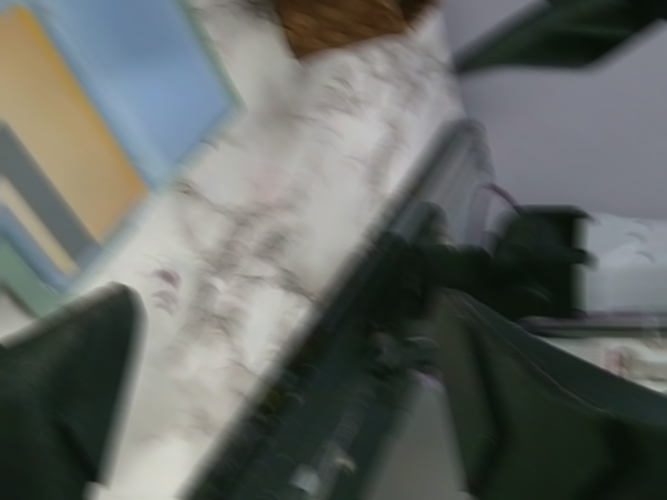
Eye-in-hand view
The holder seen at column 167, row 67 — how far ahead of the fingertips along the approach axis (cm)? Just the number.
15.0
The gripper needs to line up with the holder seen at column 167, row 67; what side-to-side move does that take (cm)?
6.0 to the left
